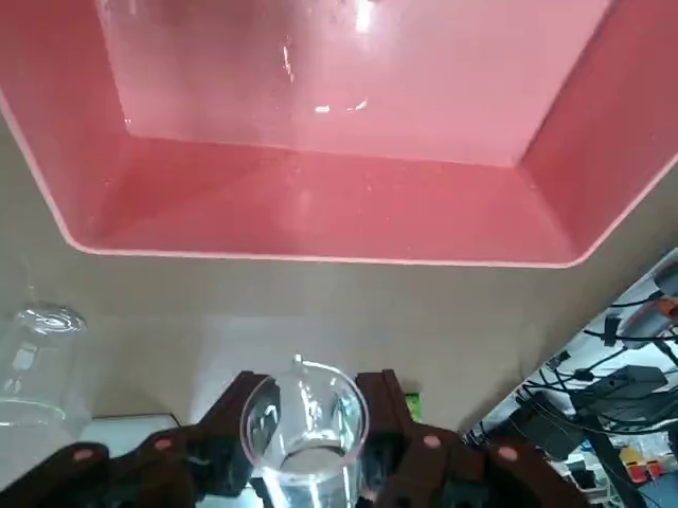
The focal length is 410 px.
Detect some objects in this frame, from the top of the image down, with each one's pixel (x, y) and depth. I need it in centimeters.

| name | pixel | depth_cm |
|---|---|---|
| pink plastic bin | [516, 132] | 31.4 |
| green object | [412, 400] | 70.3 |

